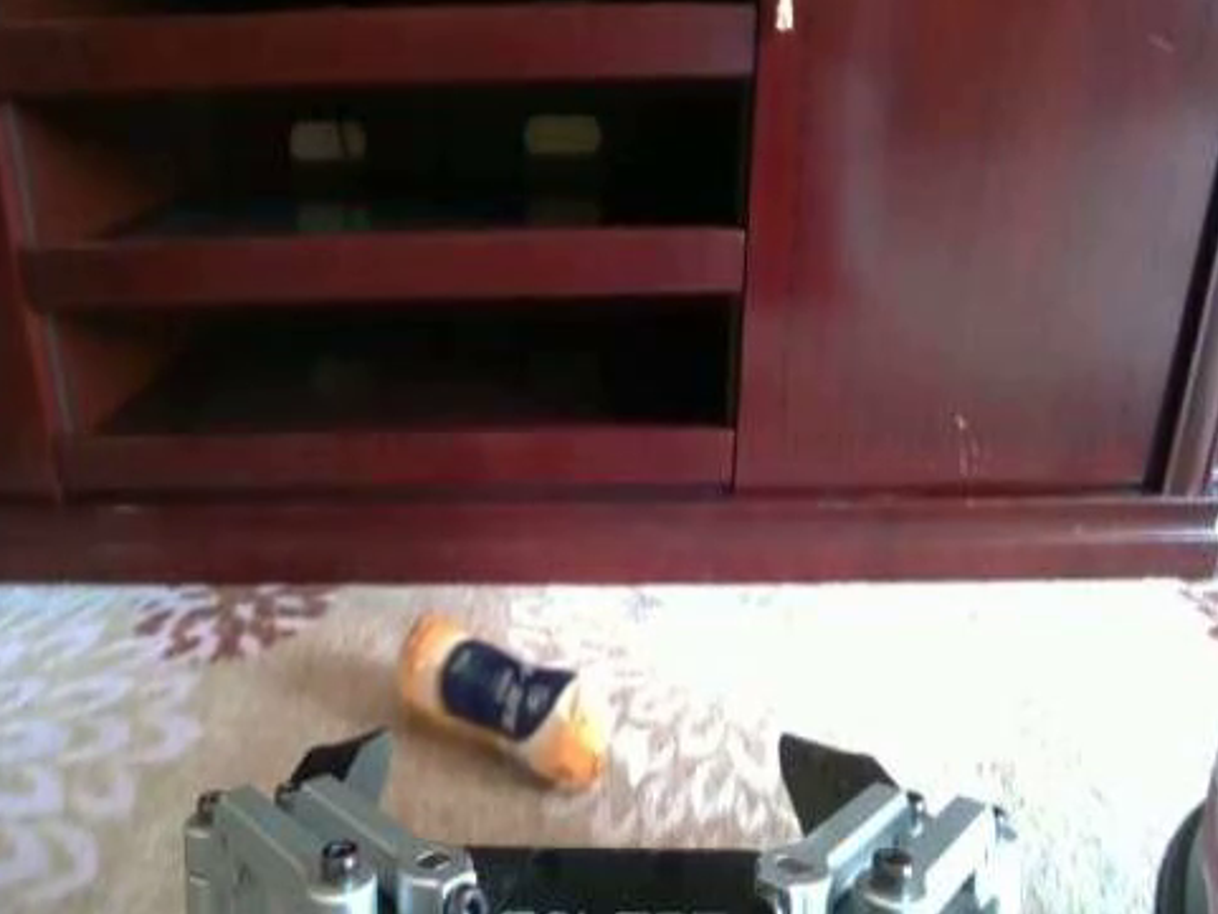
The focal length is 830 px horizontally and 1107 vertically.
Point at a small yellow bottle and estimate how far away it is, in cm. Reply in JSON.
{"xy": [520, 707], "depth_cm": 63.1}
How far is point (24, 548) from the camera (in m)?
0.880
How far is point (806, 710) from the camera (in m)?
0.703
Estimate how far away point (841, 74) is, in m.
0.755
